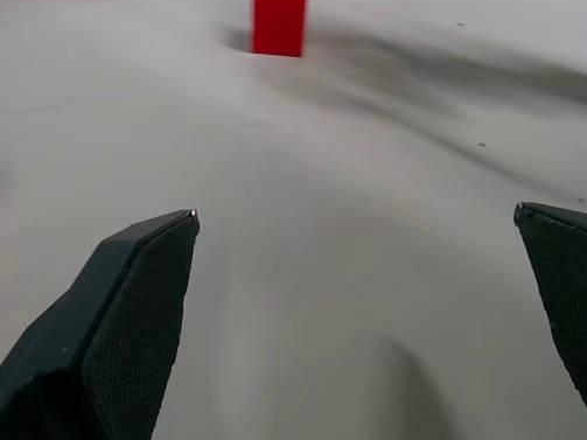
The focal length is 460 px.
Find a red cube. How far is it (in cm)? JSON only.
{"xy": [280, 13], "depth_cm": 25.3}
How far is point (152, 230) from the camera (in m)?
0.081
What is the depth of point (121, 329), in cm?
6.4
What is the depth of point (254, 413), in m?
0.114
